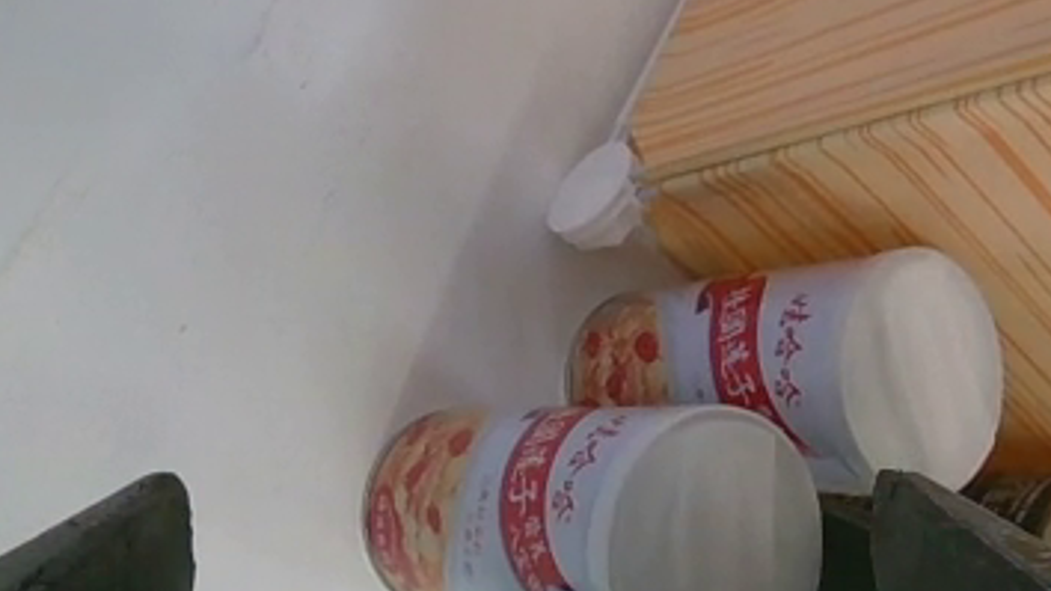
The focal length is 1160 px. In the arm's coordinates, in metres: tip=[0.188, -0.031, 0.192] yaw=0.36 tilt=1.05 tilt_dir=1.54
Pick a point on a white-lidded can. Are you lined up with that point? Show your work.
White-lidded can: pixel (660, 527)
Going straight down, the gripper lands at: (144, 470)
Offset right in the image ≈ 0.078 m
Offset up in the image ≈ -0.010 m
Image right, in the arm's axes = (cos(yaw), sin(yaw)) = (cos(0.36), sin(0.36)) = (0.936, 0.352)
Image up, in the arm's axes = (-sin(yaw), cos(yaw)) = (-0.352, 0.936)
Move = offset right * image right + offset up * image up = 0.078 * (0.936, 0.352) + (-0.010) * (-0.352, 0.936) = (0.077, 0.018) m
Goal = tip + move = (0.188, -0.031) + (0.077, 0.018) = (0.265, -0.013) m
Distance to move = sqrt(0.077^2 + 0.018^2) = 0.079 m
Lined up (within 0.02 m)? 0.079 >= 0.02, so no
